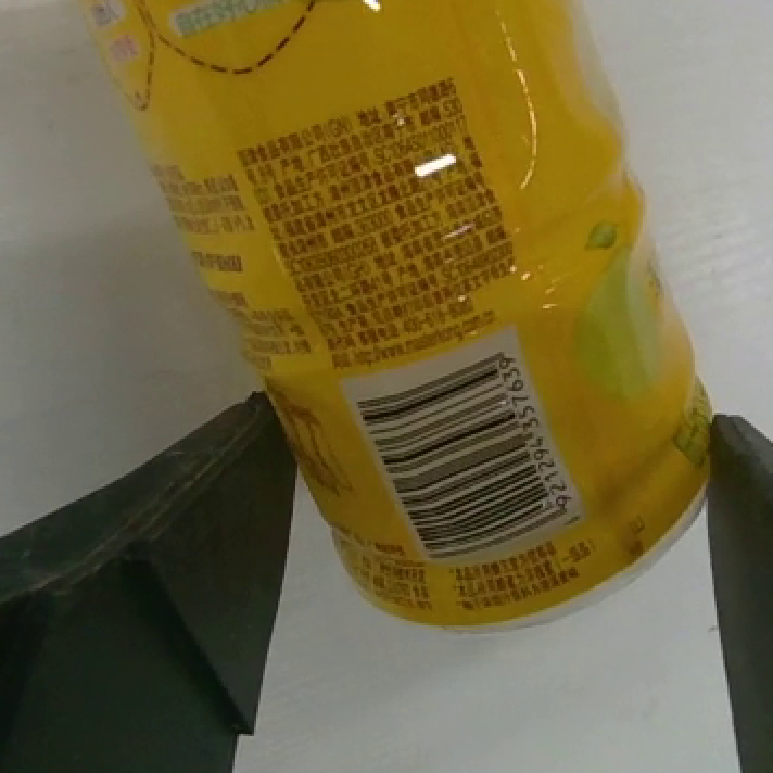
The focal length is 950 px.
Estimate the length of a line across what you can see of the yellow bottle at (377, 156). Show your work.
Physical size ≈ 5.8 cm
Opposite edges: (186, 238), (597, 63)
Size in pixels = √((597 − 186)² + (238 − 63)²) = 447 px
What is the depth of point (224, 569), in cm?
11.2
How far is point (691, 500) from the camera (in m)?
0.135
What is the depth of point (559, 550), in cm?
12.6
